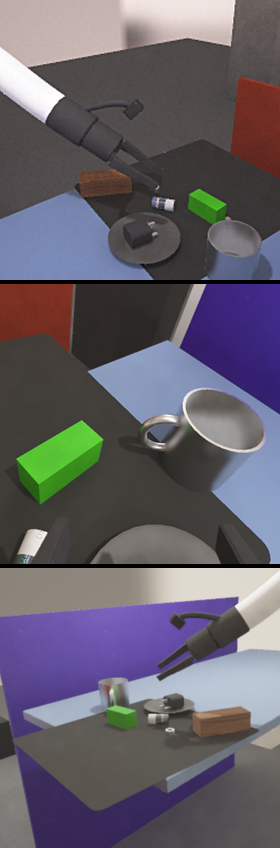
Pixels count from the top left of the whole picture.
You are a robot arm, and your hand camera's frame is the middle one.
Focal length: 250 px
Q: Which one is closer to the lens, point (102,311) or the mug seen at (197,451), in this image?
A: the mug seen at (197,451)
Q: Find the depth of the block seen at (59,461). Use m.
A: 0.225 meters
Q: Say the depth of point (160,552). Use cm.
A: 22.7 centimeters
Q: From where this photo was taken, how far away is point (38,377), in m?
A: 0.349 meters
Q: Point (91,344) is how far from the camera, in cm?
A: 154.4 centimeters
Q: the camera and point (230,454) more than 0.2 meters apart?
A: yes
